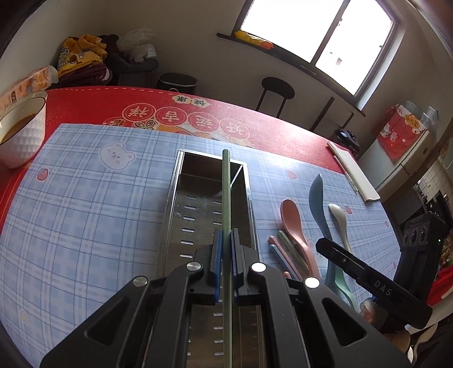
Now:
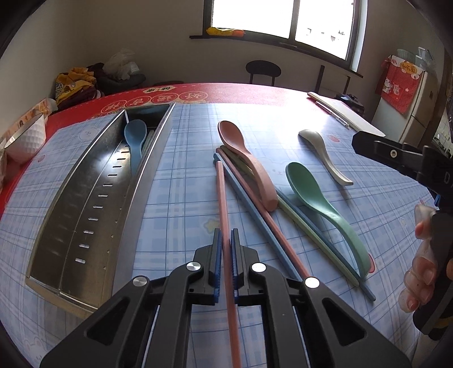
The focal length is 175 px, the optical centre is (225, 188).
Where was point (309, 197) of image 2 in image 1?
[337, 279]
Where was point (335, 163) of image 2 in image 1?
[349, 240]
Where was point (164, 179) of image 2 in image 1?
hidden
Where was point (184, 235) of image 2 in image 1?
hidden
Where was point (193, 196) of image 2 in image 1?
hidden
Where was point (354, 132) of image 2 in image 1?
[360, 198]
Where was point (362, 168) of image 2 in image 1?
[363, 241]
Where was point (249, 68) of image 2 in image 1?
[265, 83]
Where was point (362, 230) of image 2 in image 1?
[356, 295]
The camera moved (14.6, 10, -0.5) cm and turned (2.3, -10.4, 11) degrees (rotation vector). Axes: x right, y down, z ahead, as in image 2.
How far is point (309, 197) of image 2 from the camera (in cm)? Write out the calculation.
Match in image 1: (337, 279)
Lens distortion: too large to triangulate
Estimated depth: about 16.6 cm
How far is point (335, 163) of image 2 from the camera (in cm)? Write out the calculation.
Match in image 1: (349, 240)
Lens distortion: too large to triangulate
Estimated depth: about 23.1 cm
